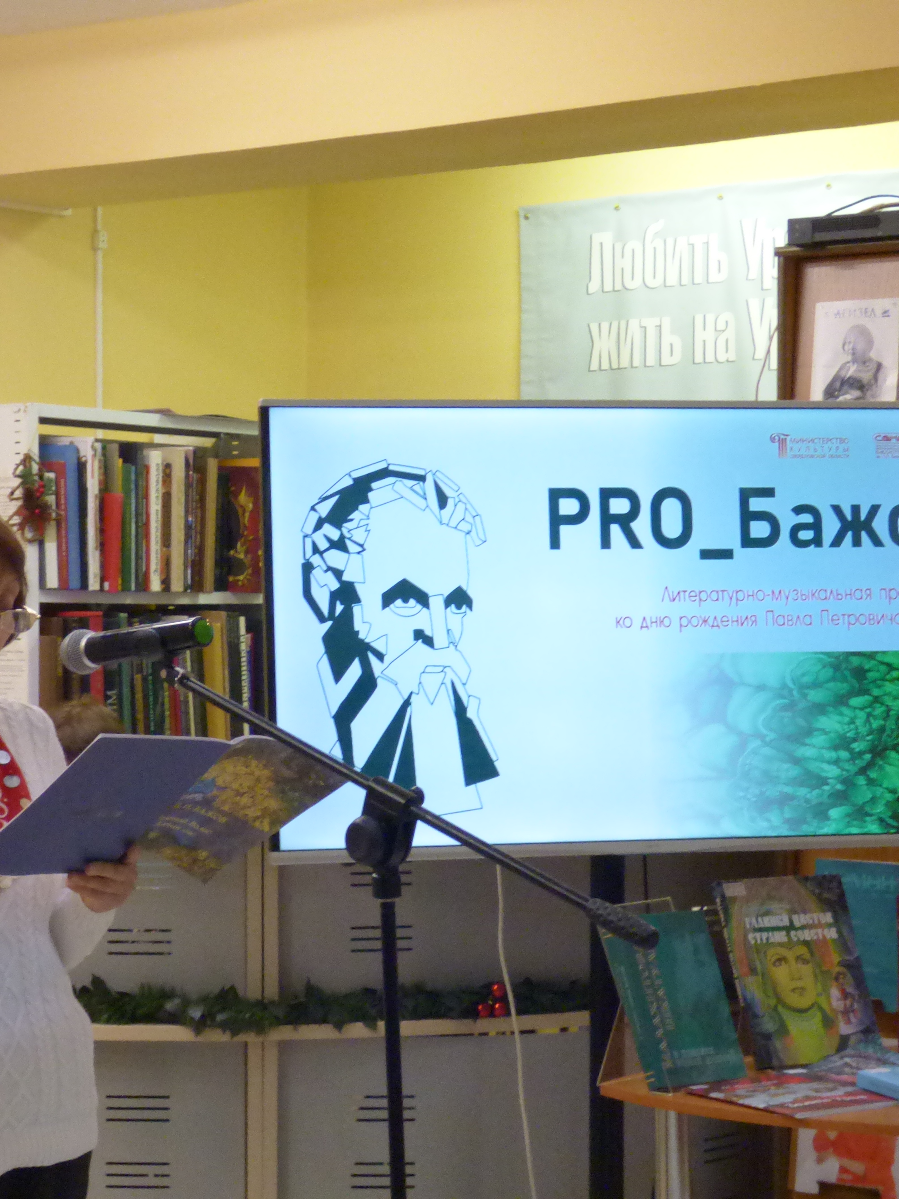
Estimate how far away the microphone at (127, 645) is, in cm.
344.0
